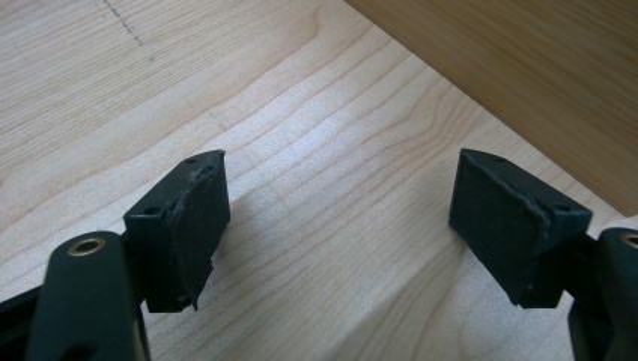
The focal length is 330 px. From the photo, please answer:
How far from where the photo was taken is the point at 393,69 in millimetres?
129

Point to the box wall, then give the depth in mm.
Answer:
(525, 68), 100 mm

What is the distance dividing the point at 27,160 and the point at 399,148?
4.99 inches

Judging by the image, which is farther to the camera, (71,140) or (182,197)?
(71,140)

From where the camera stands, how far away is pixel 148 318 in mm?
89

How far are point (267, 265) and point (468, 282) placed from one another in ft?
0.193

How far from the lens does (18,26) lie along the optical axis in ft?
0.449

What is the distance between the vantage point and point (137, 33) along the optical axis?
0.136 meters

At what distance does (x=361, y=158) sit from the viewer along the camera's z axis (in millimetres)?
111

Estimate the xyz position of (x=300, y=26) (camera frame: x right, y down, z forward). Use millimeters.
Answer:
(-8, -66, 138)

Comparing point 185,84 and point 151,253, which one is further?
point 185,84

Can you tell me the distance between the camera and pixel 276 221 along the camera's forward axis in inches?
4.00

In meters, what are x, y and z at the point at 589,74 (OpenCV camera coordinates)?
(0.073, -0.029, 0.087)

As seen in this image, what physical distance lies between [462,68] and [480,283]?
0.075 meters

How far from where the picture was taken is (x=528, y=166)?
4.36 inches

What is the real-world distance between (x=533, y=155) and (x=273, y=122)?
9.2cm

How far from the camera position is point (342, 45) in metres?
0.134

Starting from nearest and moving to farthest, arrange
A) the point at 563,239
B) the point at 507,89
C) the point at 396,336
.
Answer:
the point at 563,239
the point at 396,336
the point at 507,89
